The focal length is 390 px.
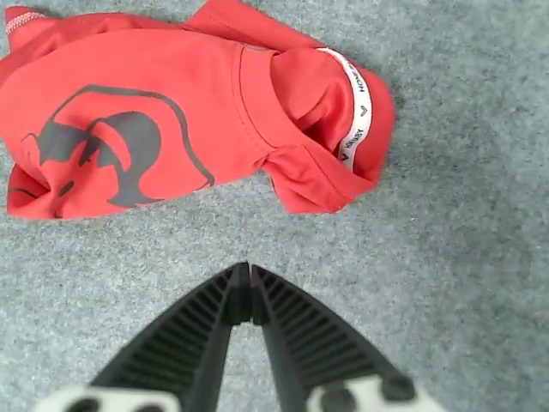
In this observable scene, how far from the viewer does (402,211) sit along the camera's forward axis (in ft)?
0.802

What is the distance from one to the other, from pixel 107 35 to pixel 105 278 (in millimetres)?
151

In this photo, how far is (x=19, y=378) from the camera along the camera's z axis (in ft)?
0.875

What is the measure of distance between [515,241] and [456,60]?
0.117 metres

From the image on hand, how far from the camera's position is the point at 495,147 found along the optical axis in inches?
9.45

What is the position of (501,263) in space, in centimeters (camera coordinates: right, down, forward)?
(14.1, 3.5, 24.0)

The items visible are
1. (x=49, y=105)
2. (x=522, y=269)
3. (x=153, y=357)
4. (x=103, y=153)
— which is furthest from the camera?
(x=522, y=269)

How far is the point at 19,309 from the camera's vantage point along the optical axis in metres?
0.266

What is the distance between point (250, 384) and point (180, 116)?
0.570 feet

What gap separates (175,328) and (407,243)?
18.3cm

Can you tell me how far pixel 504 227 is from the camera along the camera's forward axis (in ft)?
0.787

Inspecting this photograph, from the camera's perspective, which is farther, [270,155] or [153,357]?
[270,155]

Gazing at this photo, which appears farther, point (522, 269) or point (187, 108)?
point (522, 269)

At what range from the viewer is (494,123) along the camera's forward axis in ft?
0.787

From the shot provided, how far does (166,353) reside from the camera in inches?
3.52

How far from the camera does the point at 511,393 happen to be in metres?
0.241

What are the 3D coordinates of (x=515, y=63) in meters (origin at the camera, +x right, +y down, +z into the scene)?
(0.149, -0.088, 0.238)

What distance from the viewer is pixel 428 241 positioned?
0.244 meters

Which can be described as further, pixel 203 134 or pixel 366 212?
pixel 366 212

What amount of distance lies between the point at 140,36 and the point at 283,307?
0.167m

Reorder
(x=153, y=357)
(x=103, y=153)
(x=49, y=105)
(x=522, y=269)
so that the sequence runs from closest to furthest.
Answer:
(x=153, y=357)
(x=49, y=105)
(x=103, y=153)
(x=522, y=269)

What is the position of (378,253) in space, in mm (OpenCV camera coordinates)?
(67, 30, 246)
